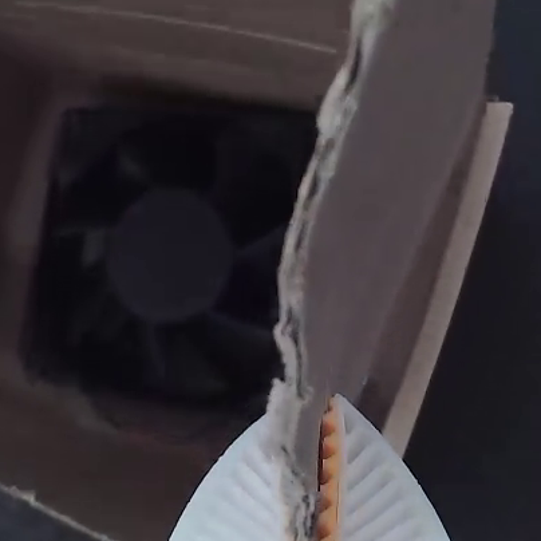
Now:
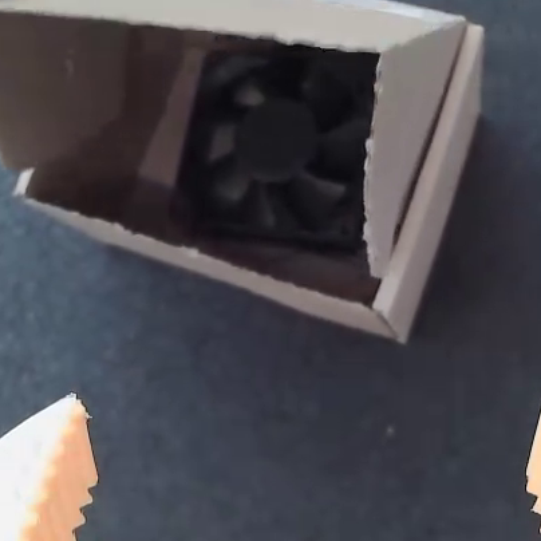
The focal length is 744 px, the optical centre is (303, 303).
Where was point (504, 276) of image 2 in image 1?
[511, 438]
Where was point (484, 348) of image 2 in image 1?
[477, 532]
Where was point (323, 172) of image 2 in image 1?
[247, 308]
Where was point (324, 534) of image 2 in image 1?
out of view
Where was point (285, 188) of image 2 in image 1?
[194, 333]
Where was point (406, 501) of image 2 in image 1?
out of view
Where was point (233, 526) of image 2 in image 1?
out of view
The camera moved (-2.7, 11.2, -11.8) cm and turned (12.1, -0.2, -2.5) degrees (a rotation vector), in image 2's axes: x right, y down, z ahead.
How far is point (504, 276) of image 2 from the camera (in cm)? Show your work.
Match in image 1: (511, 438)
Lens distortion: too large to triangulate
Depth by eye: about 34.4 cm
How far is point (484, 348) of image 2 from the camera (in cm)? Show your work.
Match in image 1: (477, 532)
Lens distortion: too large to triangulate
Depth by eye: about 34.0 cm
